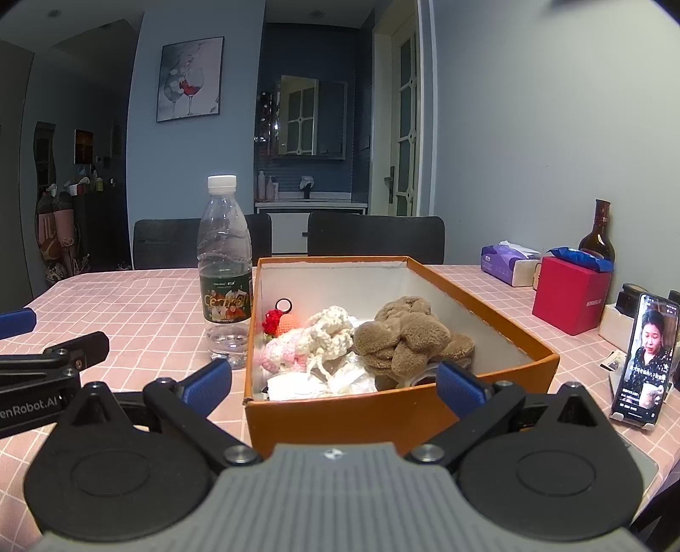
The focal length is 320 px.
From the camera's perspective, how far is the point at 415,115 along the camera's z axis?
63.35 inches

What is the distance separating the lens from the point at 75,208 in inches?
88.42

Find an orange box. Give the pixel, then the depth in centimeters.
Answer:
(476, 304), 29.2 centimeters

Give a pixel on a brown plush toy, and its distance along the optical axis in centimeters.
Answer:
(408, 336), 25.4 centimeters

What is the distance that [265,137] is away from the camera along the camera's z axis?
232.8 cm

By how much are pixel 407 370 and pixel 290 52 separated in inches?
110.76

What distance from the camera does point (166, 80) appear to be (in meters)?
1.559

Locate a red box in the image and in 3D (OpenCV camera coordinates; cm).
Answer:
(570, 293), at (41.8, 1.3, 45.8)

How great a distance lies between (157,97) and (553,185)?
7.294 feet

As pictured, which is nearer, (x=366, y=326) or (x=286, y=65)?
(x=366, y=326)

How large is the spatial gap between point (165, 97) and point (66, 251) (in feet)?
5.649

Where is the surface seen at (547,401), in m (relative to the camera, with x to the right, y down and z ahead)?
(0.066, 0.036, 0.078)

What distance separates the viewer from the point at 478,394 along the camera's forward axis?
9.4cm

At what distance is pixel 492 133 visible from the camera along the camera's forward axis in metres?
0.856

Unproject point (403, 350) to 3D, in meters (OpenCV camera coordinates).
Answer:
(0.055, 0.053, 0.256)

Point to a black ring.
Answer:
[284,305]

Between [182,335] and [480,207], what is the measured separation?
0.967m

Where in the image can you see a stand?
[647, 426]

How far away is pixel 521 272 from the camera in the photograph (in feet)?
2.304

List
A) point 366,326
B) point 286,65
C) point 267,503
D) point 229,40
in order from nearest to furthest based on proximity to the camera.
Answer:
point 267,503 < point 366,326 < point 229,40 < point 286,65

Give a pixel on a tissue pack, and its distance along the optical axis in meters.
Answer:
[504,261], 0.735 meters

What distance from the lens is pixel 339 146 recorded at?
2.525 m
